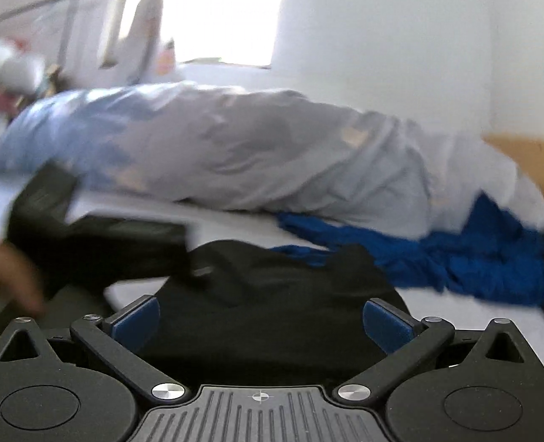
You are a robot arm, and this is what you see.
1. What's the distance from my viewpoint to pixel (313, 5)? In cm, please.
Around 122 cm.
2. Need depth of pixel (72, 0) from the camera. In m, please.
Depth: 1.25 m.
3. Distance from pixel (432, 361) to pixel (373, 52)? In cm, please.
The distance is about 148 cm.
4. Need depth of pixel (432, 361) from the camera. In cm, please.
Its depth is about 7 cm.
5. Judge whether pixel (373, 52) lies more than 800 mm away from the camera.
Yep.
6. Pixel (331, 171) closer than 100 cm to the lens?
Yep.
